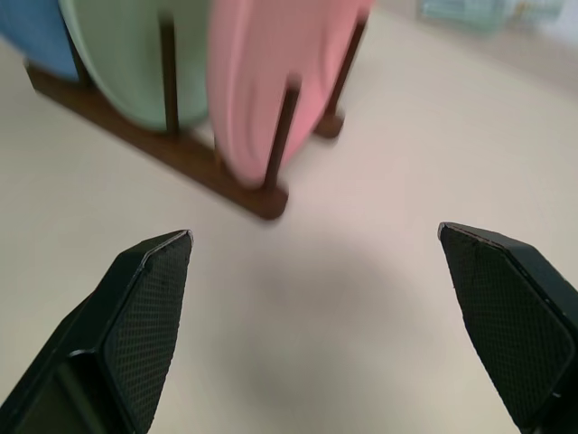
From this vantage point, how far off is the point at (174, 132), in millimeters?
About 241 mm.

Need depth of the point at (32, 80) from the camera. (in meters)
About 0.251 m.

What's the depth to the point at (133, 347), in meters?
About 0.064 m.

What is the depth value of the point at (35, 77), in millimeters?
About 252 mm.

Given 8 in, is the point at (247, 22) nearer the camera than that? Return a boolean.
True

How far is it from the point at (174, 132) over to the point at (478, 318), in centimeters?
About 21.4 cm.

